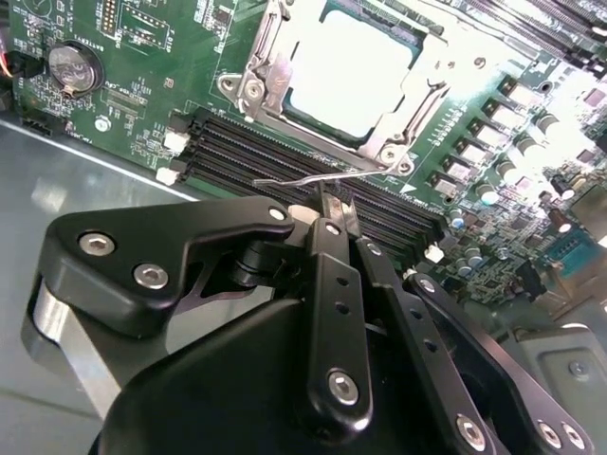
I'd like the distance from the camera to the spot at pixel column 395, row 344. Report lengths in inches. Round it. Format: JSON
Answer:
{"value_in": 3}
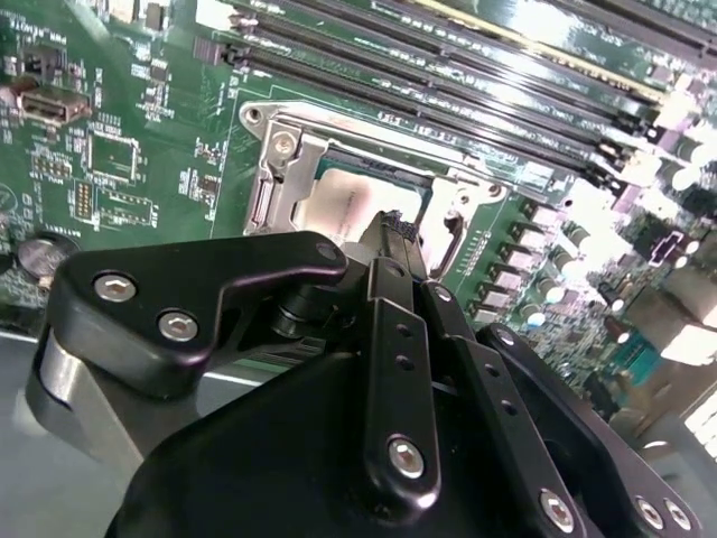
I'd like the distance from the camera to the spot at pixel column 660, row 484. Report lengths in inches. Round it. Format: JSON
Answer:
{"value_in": 4}
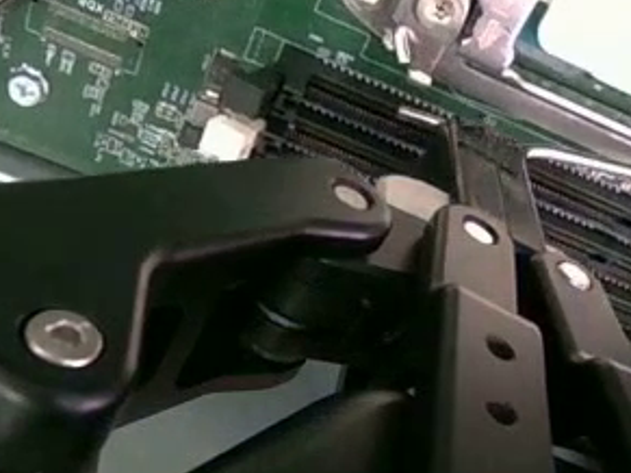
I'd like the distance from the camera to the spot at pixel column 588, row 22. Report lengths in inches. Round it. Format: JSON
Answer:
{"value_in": 5}
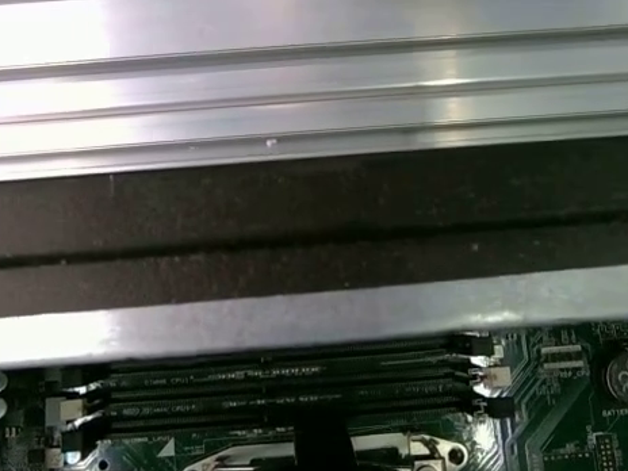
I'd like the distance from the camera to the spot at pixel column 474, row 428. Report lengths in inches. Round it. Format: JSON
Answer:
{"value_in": 8}
